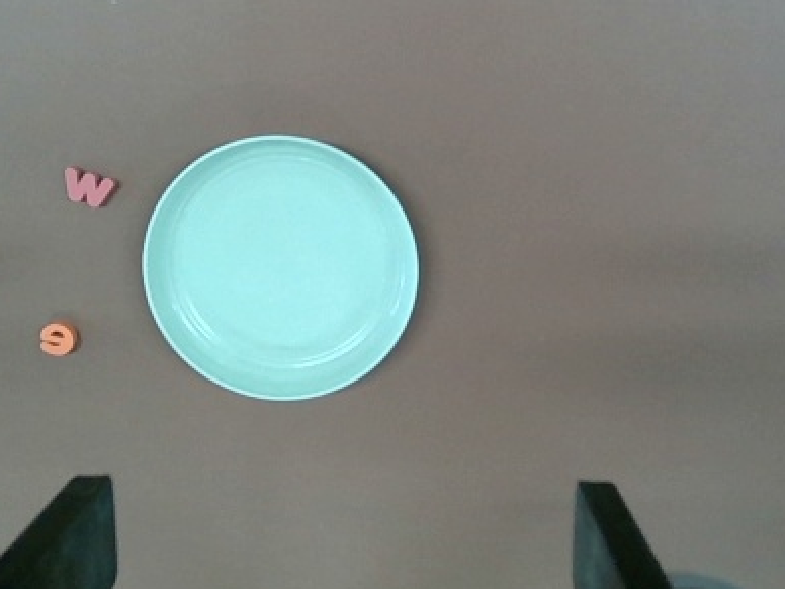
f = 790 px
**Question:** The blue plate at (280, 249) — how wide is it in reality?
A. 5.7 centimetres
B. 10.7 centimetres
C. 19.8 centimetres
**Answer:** C. 19.8 centimetres

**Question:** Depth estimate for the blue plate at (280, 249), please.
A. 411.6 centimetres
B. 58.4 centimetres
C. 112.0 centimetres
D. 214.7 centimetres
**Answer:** B. 58.4 centimetres

